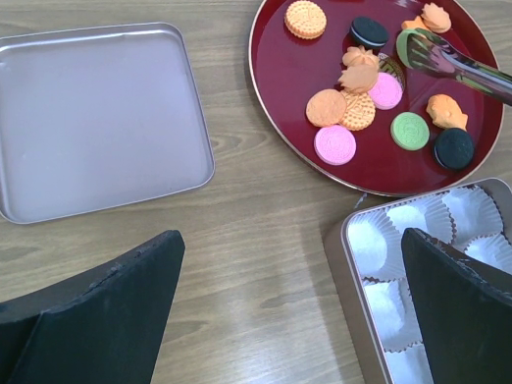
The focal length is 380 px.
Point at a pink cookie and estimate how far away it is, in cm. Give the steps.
Position in the image: (334, 141)
Endpoints: (315, 144), (355, 144)
Size in pixels = 355 - 315 = 40 px
Actual size ≈ 4.3 cm
Distance from the camera = focal length × actual size / size in pixels = 380 × 4.3 / 40 = 40.9 cm
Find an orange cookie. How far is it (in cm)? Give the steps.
Position in the image: (306, 21)
Endpoints: (284, 19), (326, 19)
Size in pixels = 326 - 284 = 42 px
Actual size ≈ 4.8 cm
Distance from the camera = focal length × actual size / size in pixels = 380 × 4.8 / 42 = 43.4 cm
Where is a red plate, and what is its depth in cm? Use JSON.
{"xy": [290, 68], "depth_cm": 41.9}
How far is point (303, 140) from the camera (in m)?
0.40
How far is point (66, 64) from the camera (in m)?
0.37
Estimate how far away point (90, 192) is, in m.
0.34
